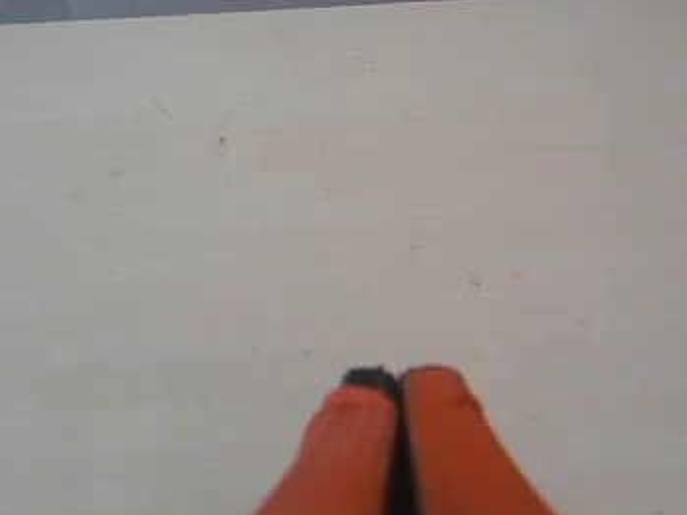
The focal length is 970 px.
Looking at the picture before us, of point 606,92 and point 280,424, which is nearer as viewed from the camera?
point 280,424

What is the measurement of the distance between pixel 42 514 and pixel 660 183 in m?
0.303

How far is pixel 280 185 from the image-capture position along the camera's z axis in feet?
1.598

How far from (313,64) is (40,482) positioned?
322 millimetres

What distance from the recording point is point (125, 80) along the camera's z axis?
595mm

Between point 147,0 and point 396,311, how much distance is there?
475 mm

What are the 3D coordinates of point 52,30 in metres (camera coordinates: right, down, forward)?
(-0.195, -0.153, 0.664)

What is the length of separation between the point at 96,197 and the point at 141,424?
0.531ft

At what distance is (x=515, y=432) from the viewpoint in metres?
0.348

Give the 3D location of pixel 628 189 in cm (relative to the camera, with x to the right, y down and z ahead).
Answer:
(13.6, -3.2, 45.9)

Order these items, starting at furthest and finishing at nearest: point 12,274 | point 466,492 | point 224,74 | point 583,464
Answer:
point 224,74, point 12,274, point 583,464, point 466,492

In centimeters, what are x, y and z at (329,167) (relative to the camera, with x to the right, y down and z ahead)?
(-0.7, -4.6, 49.7)

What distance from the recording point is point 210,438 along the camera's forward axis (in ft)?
1.179

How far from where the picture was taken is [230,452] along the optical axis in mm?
353

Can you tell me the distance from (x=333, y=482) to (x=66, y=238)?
397 mm

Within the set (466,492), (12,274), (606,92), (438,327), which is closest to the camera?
(466,492)

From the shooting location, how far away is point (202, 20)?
0.658 metres

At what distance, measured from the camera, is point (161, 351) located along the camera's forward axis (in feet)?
1.304

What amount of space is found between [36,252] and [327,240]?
0.133 metres

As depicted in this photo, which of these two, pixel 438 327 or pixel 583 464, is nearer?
pixel 583 464

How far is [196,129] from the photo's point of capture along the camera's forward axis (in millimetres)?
539

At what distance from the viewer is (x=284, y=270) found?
1.418ft

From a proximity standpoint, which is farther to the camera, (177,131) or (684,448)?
(177,131)
